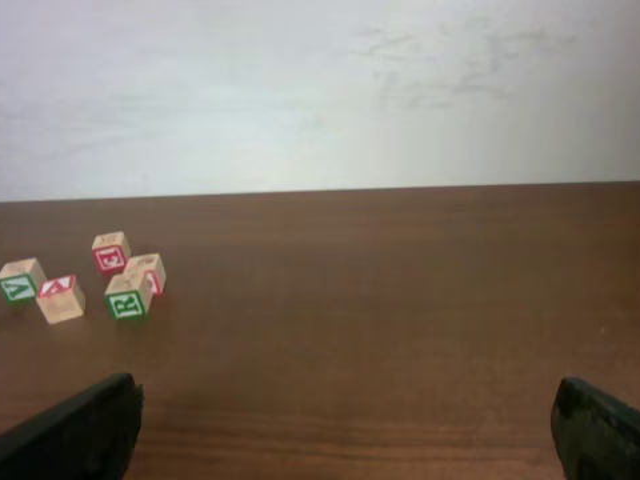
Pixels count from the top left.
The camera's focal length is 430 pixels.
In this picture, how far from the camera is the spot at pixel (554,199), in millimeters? 541 mm
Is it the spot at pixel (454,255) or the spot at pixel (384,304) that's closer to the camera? the spot at pixel (384,304)
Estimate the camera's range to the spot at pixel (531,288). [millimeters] 387 mm
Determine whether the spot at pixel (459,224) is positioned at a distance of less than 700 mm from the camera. yes
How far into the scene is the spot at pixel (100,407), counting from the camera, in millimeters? 83 mm
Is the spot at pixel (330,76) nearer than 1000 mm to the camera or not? yes
